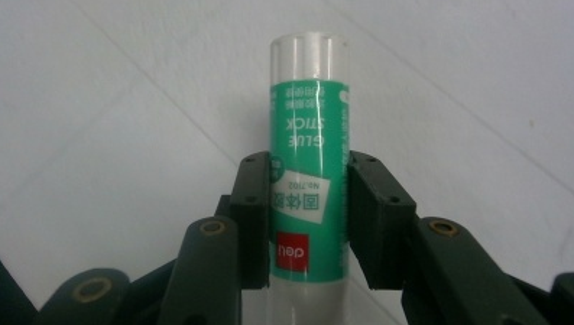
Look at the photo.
Relative to the camera, point (555,48) sits at a depth of 155 mm.
Between the green glue stick at (307,182) and point (143,230), the one lying at greater depth is point (143,230).
From the lens, point (511,104) is about 150 mm away.
